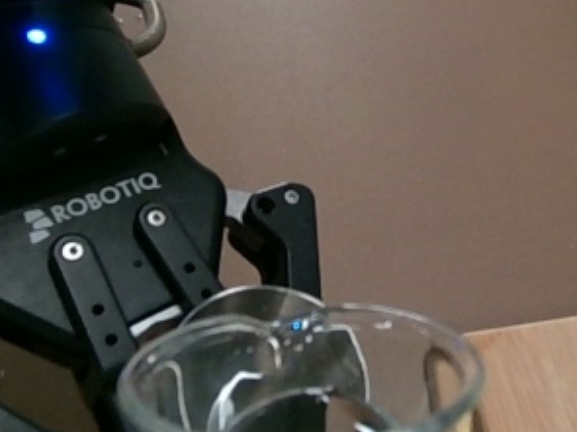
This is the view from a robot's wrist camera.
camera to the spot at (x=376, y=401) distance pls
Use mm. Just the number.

139

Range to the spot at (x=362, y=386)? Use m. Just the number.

0.141

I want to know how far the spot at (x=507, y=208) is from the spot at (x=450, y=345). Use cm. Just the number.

25.6

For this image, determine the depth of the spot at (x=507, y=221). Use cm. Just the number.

38.0

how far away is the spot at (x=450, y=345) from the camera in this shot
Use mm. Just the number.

145

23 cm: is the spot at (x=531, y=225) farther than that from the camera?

yes

